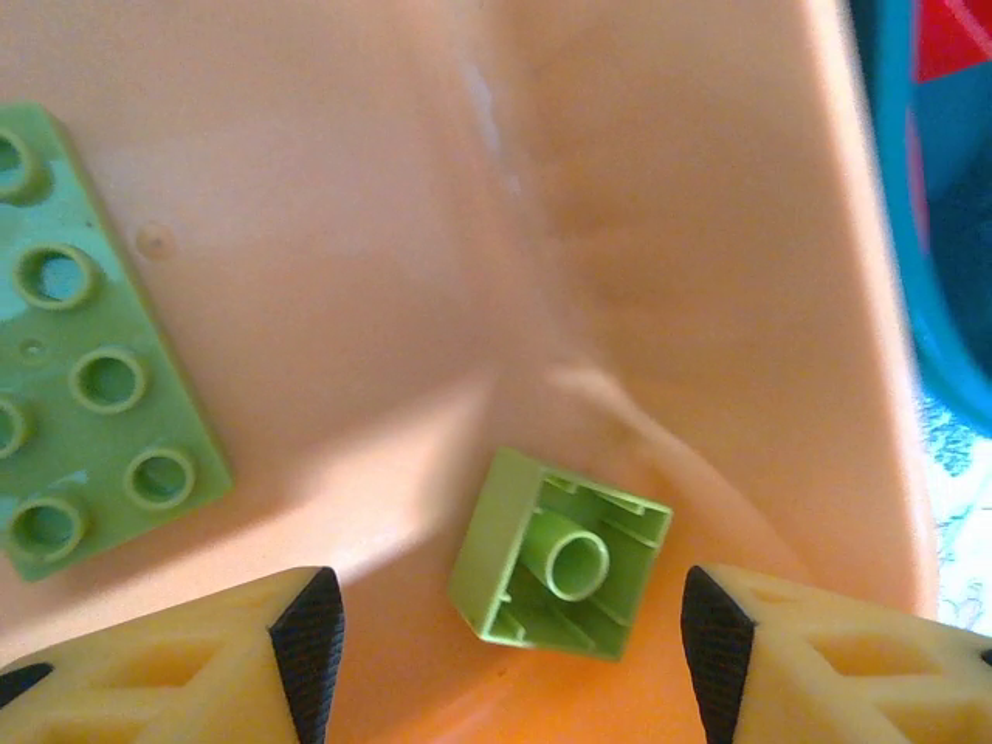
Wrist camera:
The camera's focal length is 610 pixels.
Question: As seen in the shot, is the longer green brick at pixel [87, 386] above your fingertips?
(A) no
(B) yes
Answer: B

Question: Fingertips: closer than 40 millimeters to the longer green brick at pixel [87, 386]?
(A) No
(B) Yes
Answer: A

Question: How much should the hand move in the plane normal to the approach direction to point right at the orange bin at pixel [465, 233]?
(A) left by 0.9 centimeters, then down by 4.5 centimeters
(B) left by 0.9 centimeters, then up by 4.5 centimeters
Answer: B

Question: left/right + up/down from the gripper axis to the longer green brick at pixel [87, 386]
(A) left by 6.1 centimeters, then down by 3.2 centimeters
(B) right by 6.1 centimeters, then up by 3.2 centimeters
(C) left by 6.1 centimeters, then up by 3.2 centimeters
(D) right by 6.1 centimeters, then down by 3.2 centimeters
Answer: C

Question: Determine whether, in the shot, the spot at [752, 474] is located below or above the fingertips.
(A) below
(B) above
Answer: B

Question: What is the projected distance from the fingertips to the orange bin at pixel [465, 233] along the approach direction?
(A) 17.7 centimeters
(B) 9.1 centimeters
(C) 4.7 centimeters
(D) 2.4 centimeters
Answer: C

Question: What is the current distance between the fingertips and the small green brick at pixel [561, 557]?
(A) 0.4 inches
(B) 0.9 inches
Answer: B

